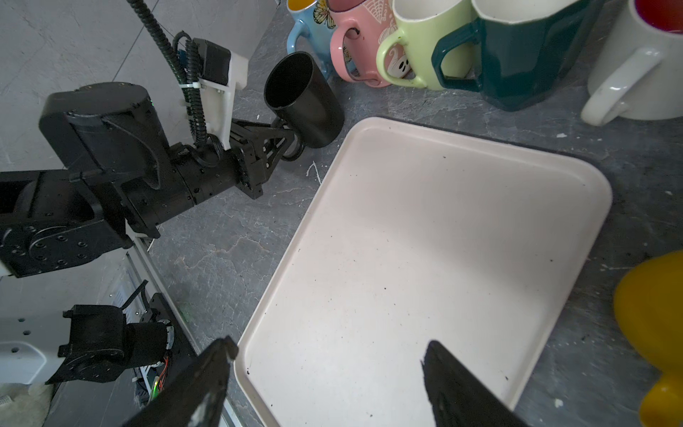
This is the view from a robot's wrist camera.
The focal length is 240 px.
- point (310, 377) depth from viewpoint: 11.0 in.
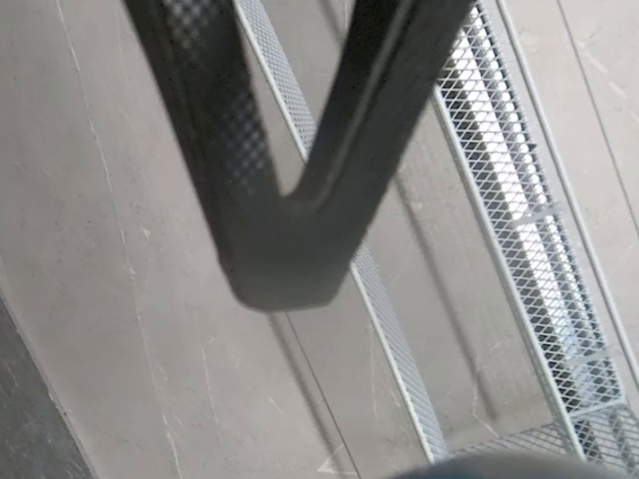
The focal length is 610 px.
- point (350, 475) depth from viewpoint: 22.0 in.
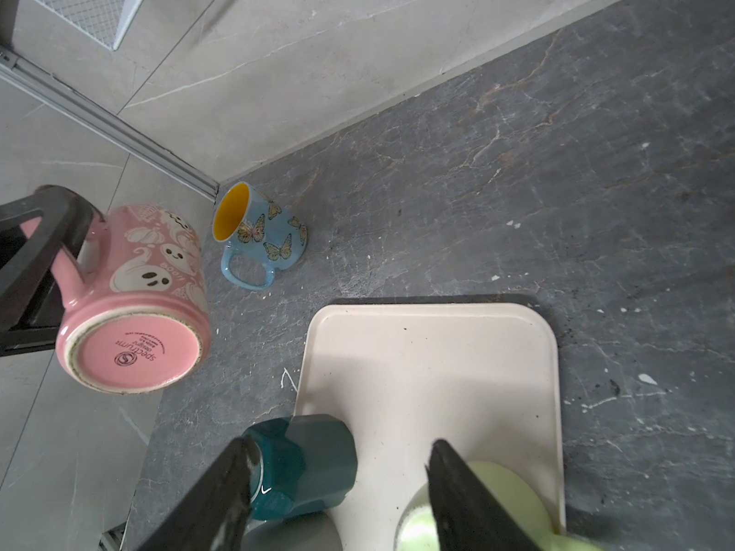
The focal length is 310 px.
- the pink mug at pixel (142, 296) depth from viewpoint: 6.9 in.
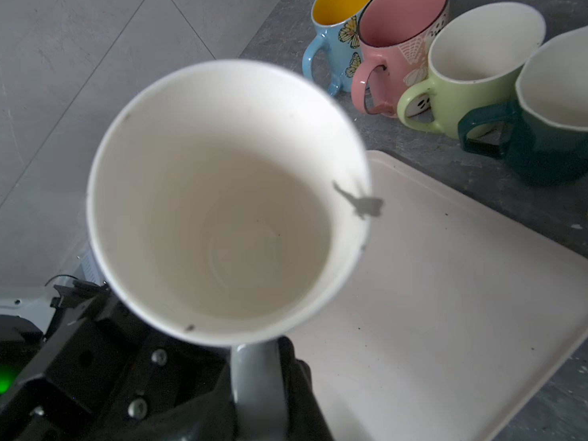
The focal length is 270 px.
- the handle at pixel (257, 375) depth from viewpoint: 3.0 in.
